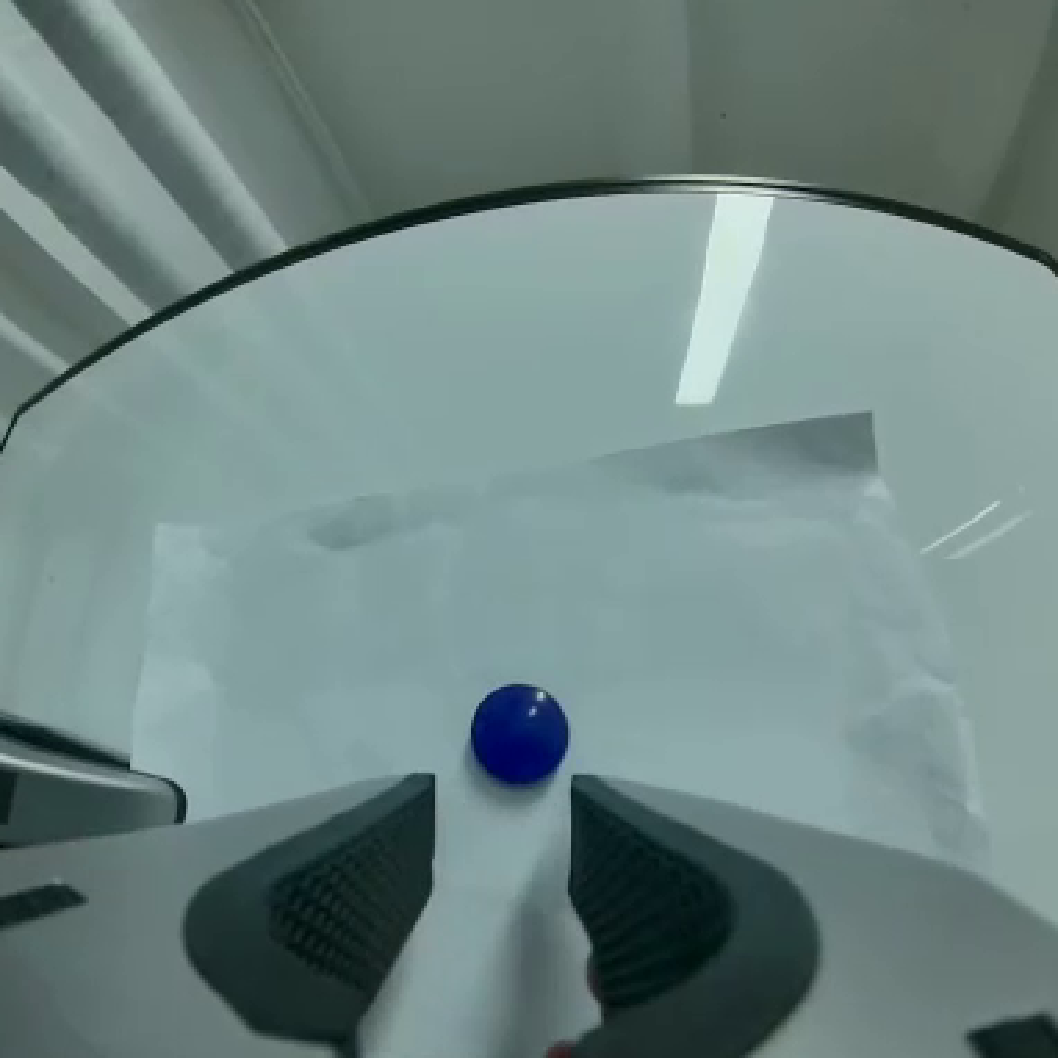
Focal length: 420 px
<question>how wide would u say the magnet is</question>
<answer>Approximately 2.9 centimeters</answer>
<question>Give the depth of the magnet relative to the camera.</question>
<answer>Approximately 11.3 centimeters</answer>
